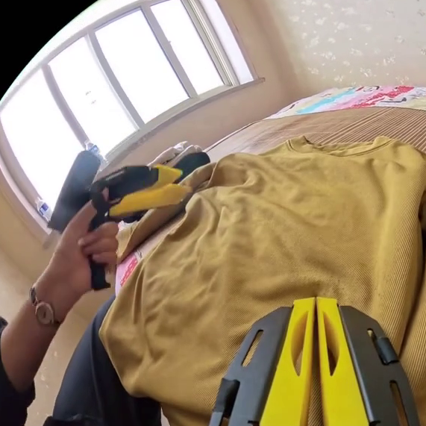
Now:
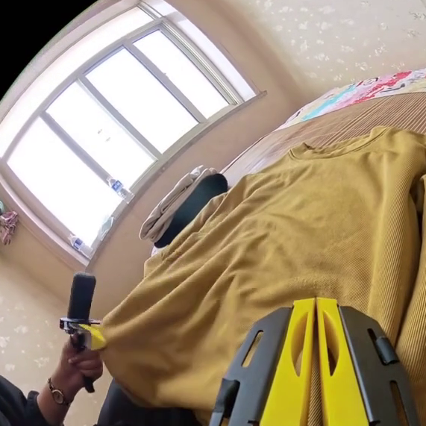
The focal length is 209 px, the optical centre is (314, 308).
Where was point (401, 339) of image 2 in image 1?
[405, 350]
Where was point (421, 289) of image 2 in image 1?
out of view
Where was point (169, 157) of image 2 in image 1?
[152, 128]
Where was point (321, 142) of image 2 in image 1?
[318, 139]
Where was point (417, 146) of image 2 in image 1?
[425, 165]
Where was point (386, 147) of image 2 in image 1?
[391, 158]
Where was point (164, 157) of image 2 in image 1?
[147, 127]
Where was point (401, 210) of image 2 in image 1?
[410, 226]
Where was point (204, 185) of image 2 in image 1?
[187, 161]
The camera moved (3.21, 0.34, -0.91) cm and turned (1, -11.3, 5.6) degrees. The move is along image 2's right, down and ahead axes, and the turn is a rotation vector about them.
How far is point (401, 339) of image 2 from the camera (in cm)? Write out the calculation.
Same point in image 1: (405, 350)
Lens distortion: too large to triangulate
Depth ≈ 11.7 cm
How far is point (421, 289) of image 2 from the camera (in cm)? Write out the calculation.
Same point in image 1: out of view, so can't triangulate
Depth ≈ 11.7 cm
